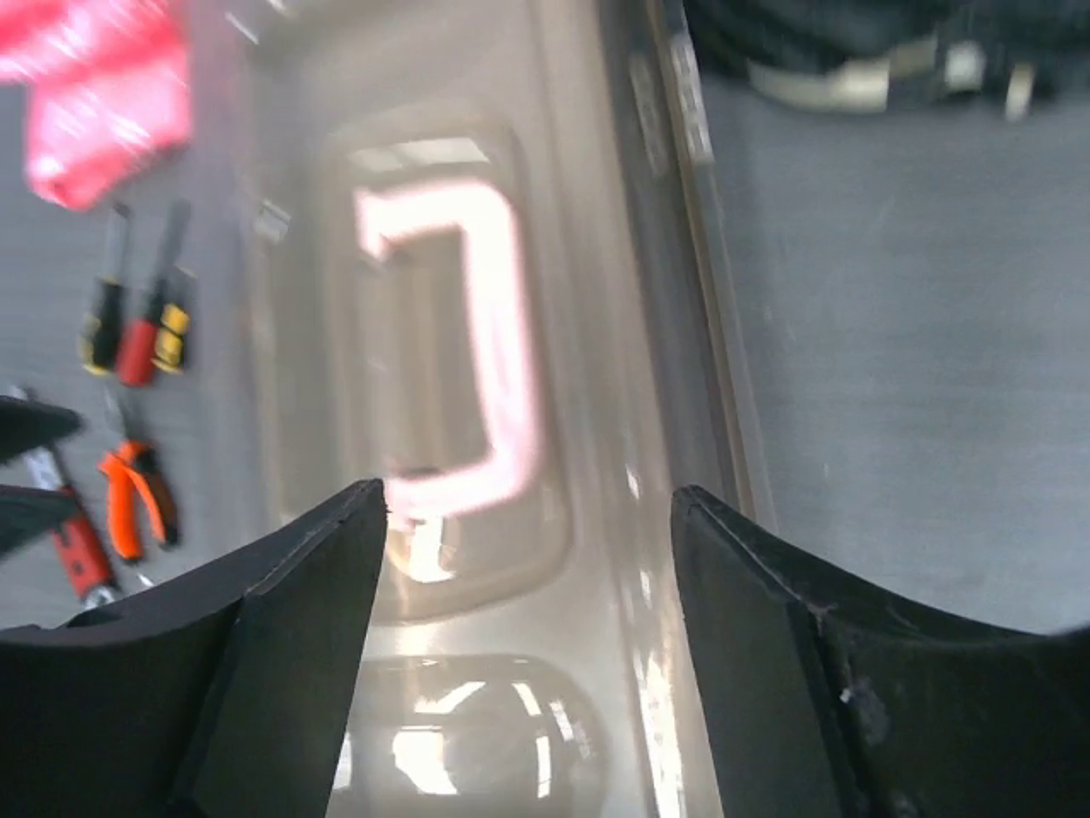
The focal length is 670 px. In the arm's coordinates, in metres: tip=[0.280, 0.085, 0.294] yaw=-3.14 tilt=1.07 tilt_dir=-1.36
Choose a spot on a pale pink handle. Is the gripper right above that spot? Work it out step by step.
Pale pink handle: at (467, 205)
Spot straight below the gripper: (601, 504)
Offset right in the image ≈ -0.045 m
Offset up in the image ≈ 0.105 m
Image right, in the arm's axes = (cos(yaw), sin(yaw)) = (cos(-3.14), sin(-3.14)) = (-1.000, -0.002)
Image up, in the arm's axes = (-sin(yaw), cos(yaw)) = (0.002, -1.000)
Move = offset right × image right + offset up × image up = -0.045 × (-1.000, -0.002) + 0.105 × (0.002, -1.000) = (0.045, -0.105) m
Target = tip + move = (0.280, 0.085) + (0.045, -0.105) = (0.325, -0.020) m
Distance to move = √(0.045² + (-0.105)²) = 0.114 m
Lined up (within 0.02 m)? 0.114 ≥ 0.02, so no
